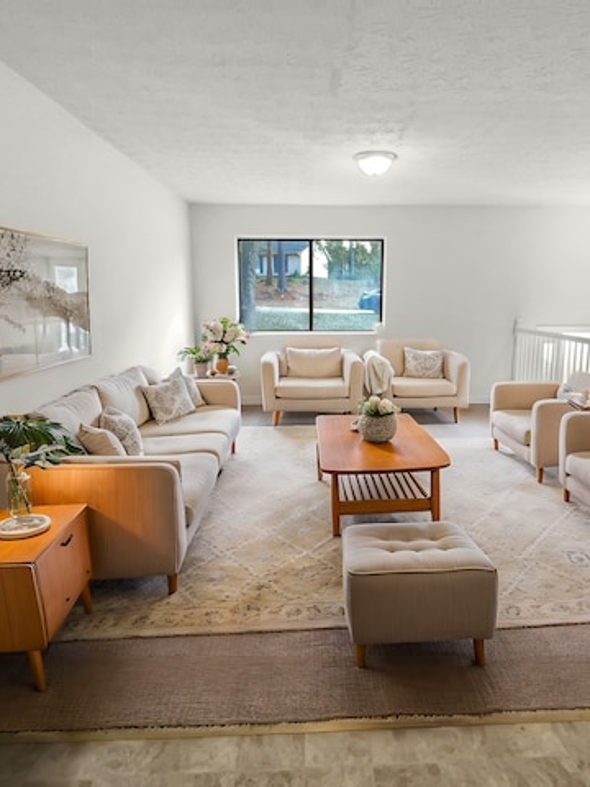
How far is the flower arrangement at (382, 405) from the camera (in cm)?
372.2
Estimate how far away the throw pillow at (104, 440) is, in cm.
290.4
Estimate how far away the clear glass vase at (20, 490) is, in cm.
225.2
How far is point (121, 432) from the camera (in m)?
3.273
